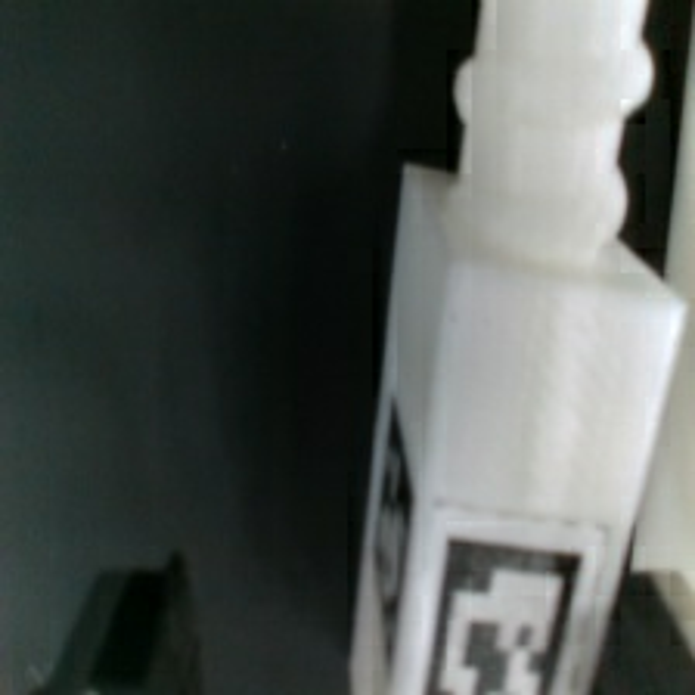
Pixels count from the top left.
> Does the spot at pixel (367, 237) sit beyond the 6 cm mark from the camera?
yes
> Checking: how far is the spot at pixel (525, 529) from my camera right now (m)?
0.074 m
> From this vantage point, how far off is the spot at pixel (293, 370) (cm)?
9.1 cm
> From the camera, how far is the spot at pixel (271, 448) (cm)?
9.4 cm
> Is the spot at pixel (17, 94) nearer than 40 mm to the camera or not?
no
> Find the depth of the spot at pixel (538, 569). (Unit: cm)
7.6 cm
